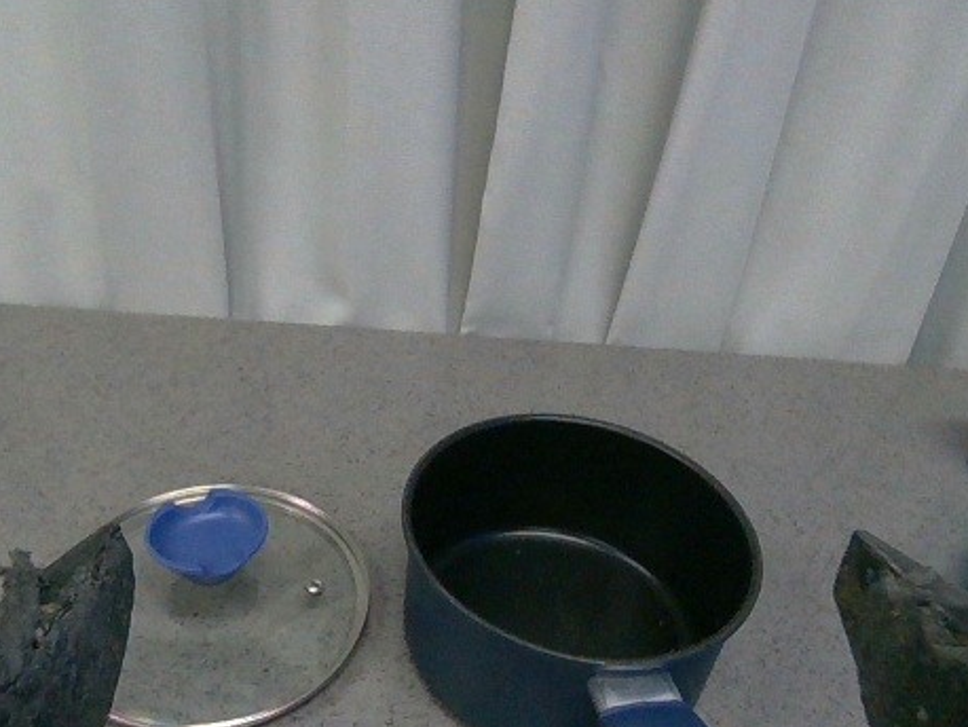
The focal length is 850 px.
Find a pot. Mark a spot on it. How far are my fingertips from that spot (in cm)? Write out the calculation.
Where the fingertips would meet: at (486, 556), depth ~ 10.2 cm
Pot: at (586, 569), depth ~ 48.4 cm
Ahead = object depth - fingertip depth = 48.4 - 10.2 = 38.2 cm
Right of the fingertips ~ 9.6 cm
Down from the fingertips ~ 7.7 cm
Total distance = sqrt(ahead**2 + right**2 + down**2) = sqrt(38.2**2 + 9.6**2 + 7.7**2) = 40.1 cm
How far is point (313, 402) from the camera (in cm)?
62.4
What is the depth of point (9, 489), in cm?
52.6
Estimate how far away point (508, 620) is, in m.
0.453
